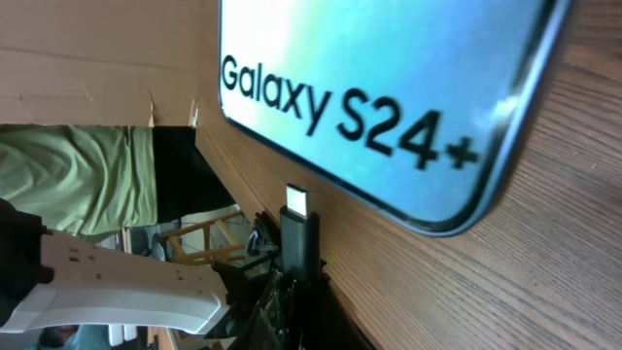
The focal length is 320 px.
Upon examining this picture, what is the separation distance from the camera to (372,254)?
0.379 metres

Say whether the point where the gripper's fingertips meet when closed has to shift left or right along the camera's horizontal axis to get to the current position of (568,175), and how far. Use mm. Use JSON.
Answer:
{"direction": "right", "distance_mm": 185}

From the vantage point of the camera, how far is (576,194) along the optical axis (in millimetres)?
219

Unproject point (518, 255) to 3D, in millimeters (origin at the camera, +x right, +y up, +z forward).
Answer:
(169, -65, 252)

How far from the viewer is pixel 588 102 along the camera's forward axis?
20.9cm

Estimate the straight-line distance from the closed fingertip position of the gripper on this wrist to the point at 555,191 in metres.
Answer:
0.226

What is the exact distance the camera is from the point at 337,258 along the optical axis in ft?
1.414

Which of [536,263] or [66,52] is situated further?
[66,52]

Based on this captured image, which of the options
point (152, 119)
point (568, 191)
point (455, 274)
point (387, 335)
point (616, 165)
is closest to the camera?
point (616, 165)

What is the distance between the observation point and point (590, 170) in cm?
21.2

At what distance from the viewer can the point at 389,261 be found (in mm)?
359

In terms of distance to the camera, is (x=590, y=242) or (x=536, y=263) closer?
(x=590, y=242)

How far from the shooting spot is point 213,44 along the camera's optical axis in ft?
2.310

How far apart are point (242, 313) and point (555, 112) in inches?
14.45

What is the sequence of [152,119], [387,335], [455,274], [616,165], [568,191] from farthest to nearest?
[152,119] > [387,335] > [455,274] > [568,191] > [616,165]

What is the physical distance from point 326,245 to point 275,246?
0.105m

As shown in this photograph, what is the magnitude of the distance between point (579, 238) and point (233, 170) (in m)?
0.580

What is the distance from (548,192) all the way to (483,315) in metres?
0.124

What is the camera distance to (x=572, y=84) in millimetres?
214

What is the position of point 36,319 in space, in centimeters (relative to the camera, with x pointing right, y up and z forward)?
(-20.5, -11.0, 23.6)

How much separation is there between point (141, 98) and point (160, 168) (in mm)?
222

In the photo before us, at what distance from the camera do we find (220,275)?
384 millimetres

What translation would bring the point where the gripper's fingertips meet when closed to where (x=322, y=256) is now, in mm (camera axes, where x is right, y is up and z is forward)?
(21, -85, 366)

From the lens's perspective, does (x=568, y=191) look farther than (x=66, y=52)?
No

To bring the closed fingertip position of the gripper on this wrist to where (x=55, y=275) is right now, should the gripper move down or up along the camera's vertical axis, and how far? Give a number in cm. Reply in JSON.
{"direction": "down", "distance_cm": 4.2}

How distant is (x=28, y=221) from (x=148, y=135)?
65.8cm

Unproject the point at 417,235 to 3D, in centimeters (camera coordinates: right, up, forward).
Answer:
(11.3, -6.4, 32.6)
